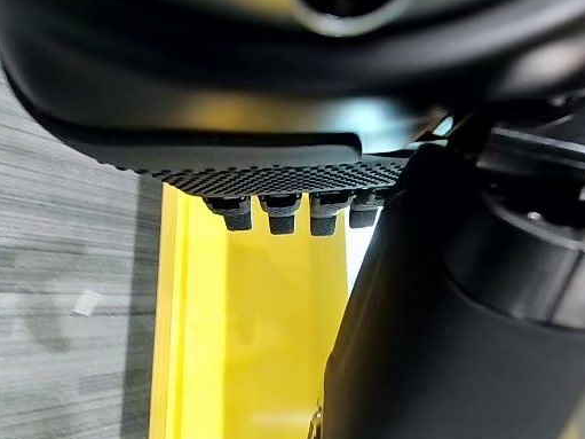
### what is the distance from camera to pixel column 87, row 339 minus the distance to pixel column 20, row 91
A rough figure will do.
I'd say 54 cm.

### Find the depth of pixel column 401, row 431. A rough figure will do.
It's roughly 8 cm from the lens.

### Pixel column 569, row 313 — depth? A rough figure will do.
Roughly 6 cm from the viewpoint.

